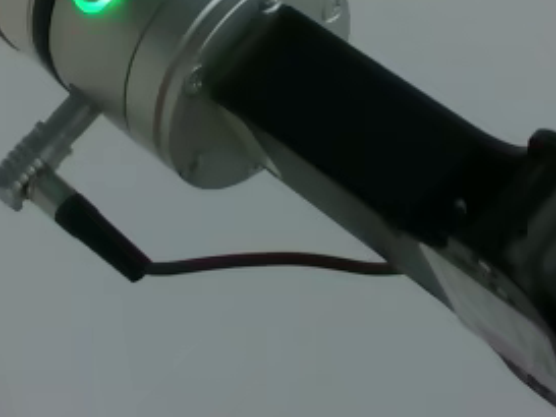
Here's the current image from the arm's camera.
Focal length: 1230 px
Question: Figure out the depth difference between the spot at pixel 49,397 and the closer spot at pixel 381,190
[centimeters]
Answer: 54.1cm.

Question: which is deeper the spot at pixel 483,31 or the spot at pixel 326,25
Answer: The spot at pixel 483,31.

Question: Depth reading at the spot at pixel 123,330? [centimeters]
Answer: 74.6cm.

Question: Length of the straight line joining the spot at pixel 123,330 and the spot at pixel 326,25? [centimeters]
Answer: 52.1cm.

Question: Of the spot at pixel 290,33 and the spot at pixel 459,96, which lies nearer to the camera?
Answer: The spot at pixel 290,33.

Question: Could you work out the distance between the spot at pixel 381,190 and the spot at pixel 459,96? [centimeters]
Answer: 51.3cm.

